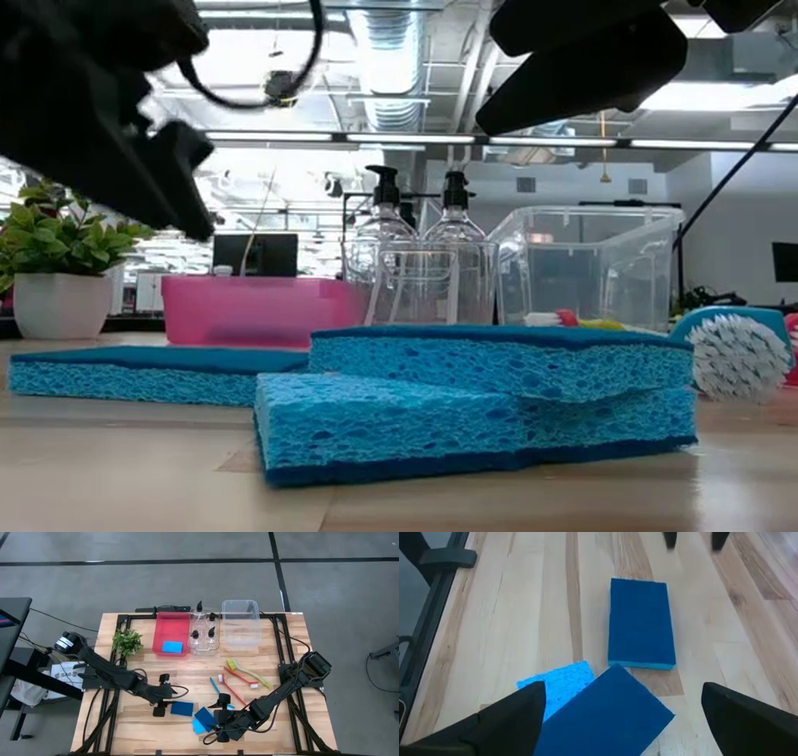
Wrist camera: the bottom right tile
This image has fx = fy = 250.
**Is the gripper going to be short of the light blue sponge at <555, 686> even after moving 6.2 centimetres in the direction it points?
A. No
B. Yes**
B

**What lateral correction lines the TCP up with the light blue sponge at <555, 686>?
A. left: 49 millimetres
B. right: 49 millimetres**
A

